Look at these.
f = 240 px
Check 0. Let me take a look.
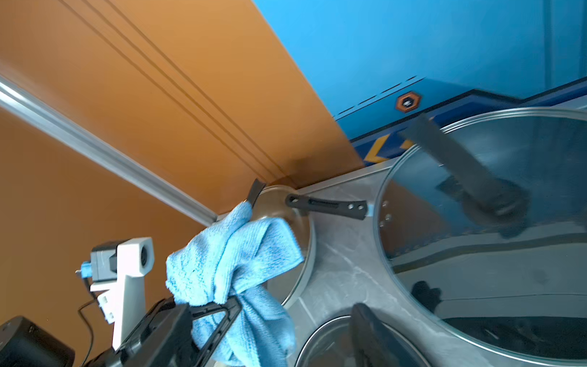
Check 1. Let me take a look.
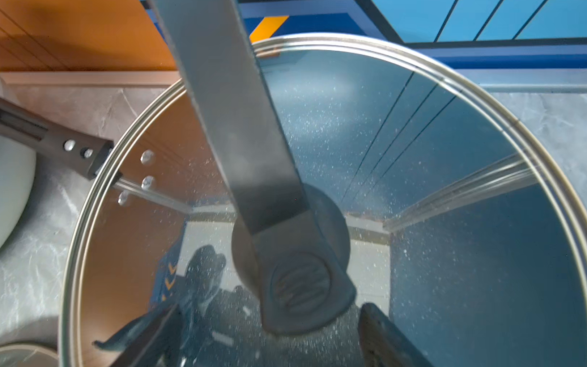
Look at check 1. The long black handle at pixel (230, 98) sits 9.6 cm from the camera.
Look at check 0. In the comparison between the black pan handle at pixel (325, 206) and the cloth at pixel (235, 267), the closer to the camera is the cloth.
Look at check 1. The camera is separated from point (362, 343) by 9.2 cm.
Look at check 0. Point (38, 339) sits 19.0 cm from the camera.
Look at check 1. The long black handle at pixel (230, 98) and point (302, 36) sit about 13.2 cm from each other.
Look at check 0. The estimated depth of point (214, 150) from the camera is 64.8 cm.
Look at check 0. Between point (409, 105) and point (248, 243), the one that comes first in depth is point (248, 243).
